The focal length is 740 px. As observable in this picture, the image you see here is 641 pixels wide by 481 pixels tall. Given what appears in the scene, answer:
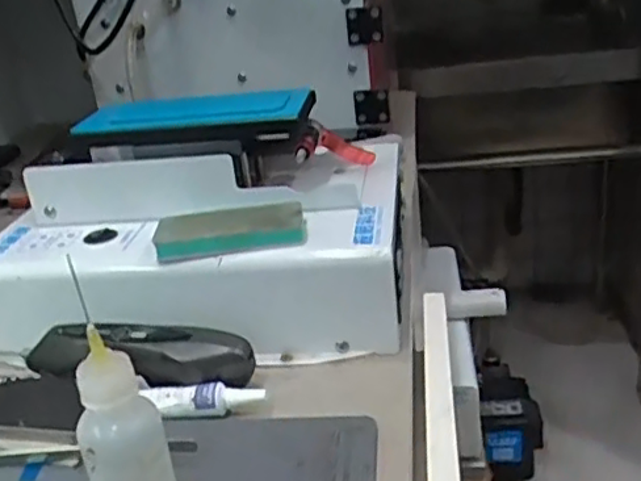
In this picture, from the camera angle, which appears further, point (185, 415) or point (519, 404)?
point (519, 404)

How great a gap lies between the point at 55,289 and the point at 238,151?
0.15 meters

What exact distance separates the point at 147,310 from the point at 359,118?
511mm

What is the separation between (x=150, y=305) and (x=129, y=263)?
1.20 inches

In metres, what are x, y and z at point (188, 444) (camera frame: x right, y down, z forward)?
(-0.066, 0.103, 0.372)

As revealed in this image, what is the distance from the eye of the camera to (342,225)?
498 mm

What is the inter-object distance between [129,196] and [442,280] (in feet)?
1.78

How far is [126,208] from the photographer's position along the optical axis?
52.3 cm

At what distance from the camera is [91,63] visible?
0.90 meters

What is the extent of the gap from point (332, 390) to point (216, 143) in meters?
0.19

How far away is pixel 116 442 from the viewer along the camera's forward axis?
0.30 meters

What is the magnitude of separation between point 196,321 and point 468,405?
471 millimetres

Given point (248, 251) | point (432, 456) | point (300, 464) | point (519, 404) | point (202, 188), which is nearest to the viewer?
point (300, 464)

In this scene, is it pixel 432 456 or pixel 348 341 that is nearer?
pixel 432 456

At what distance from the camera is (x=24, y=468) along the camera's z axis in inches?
15.23

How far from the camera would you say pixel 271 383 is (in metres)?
0.44

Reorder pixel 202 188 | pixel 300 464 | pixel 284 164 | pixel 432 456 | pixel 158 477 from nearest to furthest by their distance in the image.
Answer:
pixel 158 477 → pixel 300 464 → pixel 432 456 → pixel 202 188 → pixel 284 164

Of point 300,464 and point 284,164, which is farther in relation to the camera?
point 284,164

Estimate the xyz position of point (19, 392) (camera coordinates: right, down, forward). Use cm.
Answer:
(-18.2, 9.2, 44.8)

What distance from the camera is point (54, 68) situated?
114.7 centimetres

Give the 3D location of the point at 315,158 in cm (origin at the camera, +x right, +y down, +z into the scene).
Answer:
(-0.4, -6.3, 56.8)

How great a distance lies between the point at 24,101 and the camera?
45.76 inches

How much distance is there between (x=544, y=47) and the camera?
186.0 centimetres
